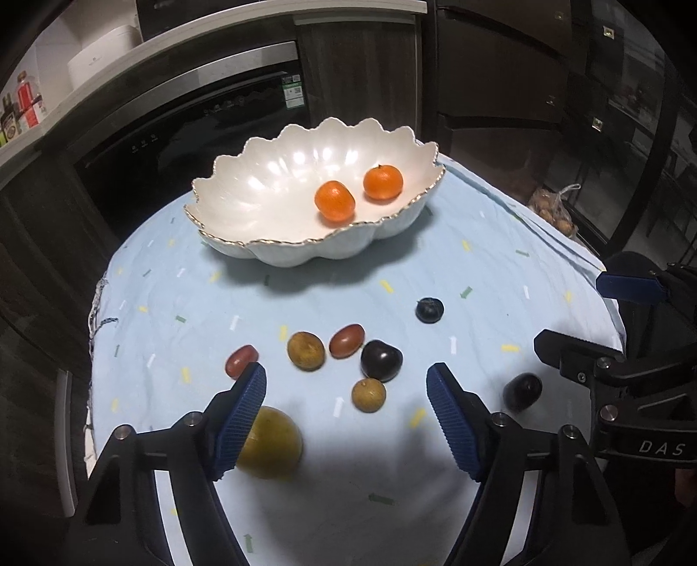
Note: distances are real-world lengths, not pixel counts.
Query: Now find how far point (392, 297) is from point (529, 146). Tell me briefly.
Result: I'd say 39.2 inches.
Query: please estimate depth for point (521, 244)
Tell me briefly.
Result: The depth is 9.5 inches.
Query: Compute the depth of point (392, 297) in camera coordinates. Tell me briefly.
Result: Close to 8.8 inches.
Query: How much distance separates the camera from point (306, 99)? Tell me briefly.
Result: Roughly 19.7 inches from the viewpoint.
